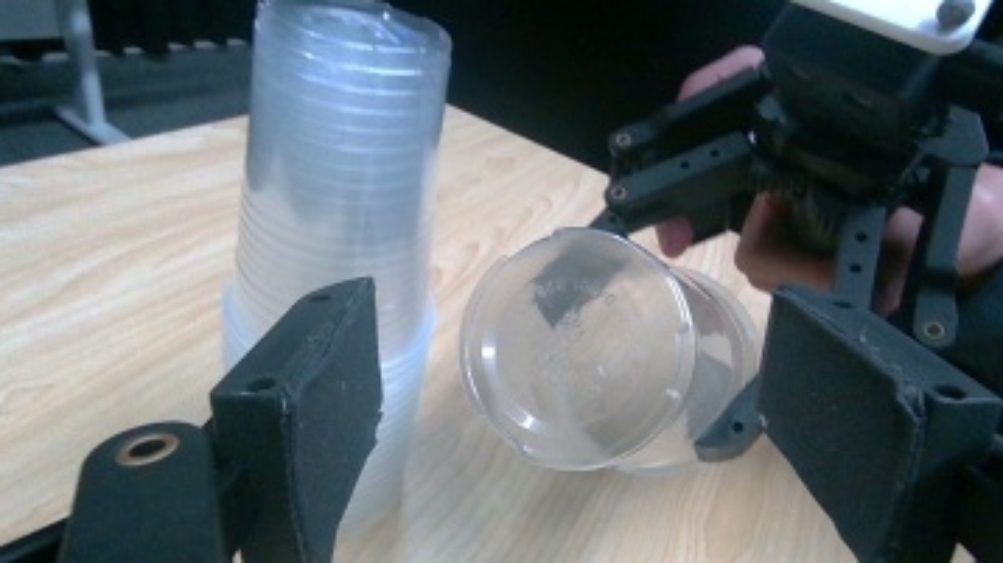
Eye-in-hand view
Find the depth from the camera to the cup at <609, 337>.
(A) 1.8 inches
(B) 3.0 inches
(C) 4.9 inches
(C) 4.9 inches
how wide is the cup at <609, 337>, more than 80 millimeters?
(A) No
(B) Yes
(A) No
